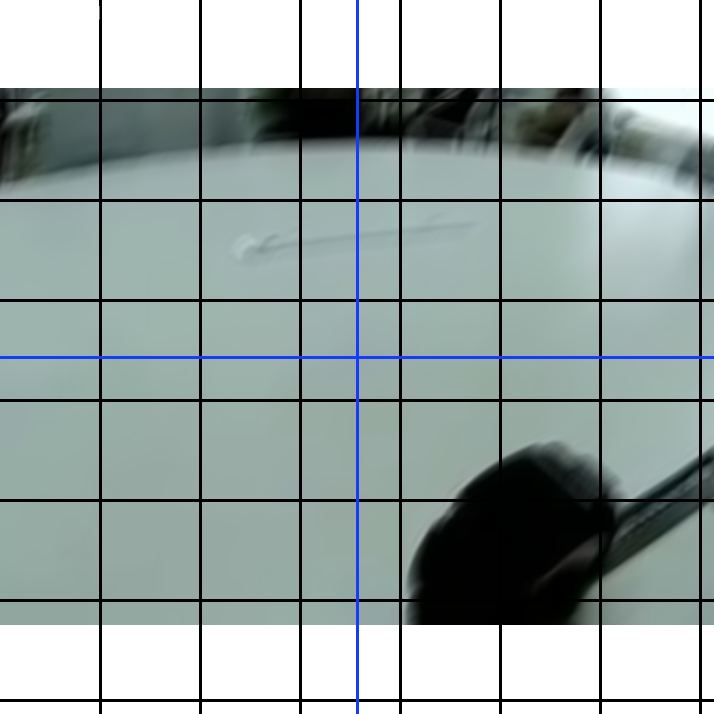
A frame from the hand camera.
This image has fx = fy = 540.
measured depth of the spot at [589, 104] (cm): 383.6
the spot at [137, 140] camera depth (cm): 103.1
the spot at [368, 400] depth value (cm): 36.0
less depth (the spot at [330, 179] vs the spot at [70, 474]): spot at [70, 474]
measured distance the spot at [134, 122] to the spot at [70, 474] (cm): 98.4
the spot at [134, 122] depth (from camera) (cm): 102.1
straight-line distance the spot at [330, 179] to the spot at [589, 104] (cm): 394.4
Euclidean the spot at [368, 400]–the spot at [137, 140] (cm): 95.8
